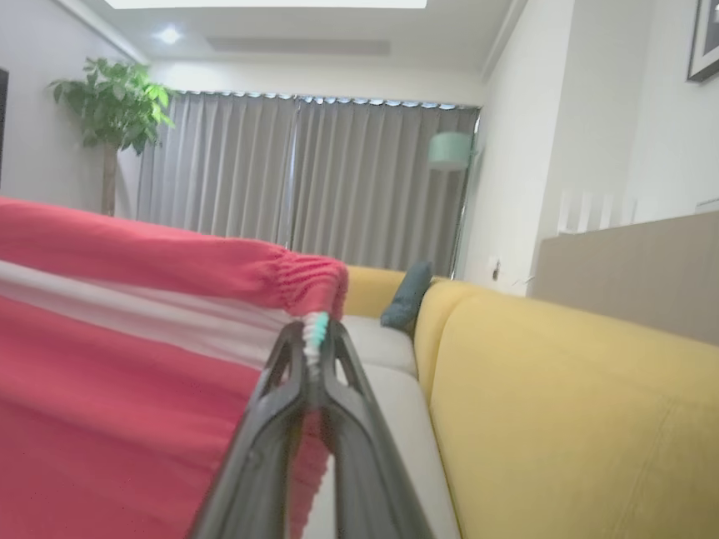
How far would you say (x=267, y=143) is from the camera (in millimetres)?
3659

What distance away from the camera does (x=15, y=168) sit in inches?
94.13

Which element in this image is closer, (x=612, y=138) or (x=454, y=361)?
(x=454, y=361)

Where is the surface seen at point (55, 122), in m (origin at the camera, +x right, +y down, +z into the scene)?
(-2.112, -1.034, 2.671)

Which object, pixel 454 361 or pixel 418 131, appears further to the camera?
pixel 418 131

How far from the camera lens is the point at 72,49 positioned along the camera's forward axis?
2.743m

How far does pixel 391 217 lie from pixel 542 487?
10.679 feet

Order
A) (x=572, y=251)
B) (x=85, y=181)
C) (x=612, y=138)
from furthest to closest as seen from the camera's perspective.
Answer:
(x=85, y=181) > (x=612, y=138) > (x=572, y=251)

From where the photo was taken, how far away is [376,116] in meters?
3.614

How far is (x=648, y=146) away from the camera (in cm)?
148.7

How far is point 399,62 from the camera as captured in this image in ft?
11.444

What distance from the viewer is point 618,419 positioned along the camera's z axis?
381mm

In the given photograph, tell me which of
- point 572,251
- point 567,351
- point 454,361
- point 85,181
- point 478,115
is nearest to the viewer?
point 567,351

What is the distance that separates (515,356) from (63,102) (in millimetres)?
3385

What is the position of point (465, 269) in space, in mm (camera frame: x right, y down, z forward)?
(743, 6, 3042)

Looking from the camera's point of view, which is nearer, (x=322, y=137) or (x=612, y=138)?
(x=612, y=138)

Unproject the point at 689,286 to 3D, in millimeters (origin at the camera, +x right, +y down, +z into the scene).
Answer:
(562, 30, 757)

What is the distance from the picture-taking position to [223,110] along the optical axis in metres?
3.677

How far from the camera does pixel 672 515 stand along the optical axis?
323 mm

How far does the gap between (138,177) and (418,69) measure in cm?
267.9

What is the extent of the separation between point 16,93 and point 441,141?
2803 millimetres

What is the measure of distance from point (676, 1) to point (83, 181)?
3527mm

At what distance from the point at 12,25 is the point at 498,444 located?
3.312m
